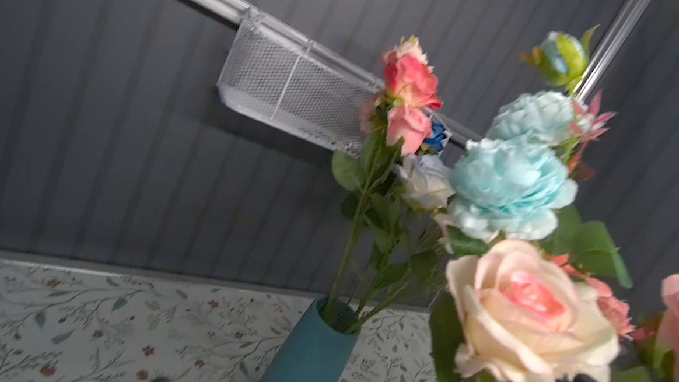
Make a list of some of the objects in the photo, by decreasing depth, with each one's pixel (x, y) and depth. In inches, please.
- white mesh basket: [300, 90], 24.8 in
- artificial flower bouquet: [396, 182], 18.5 in

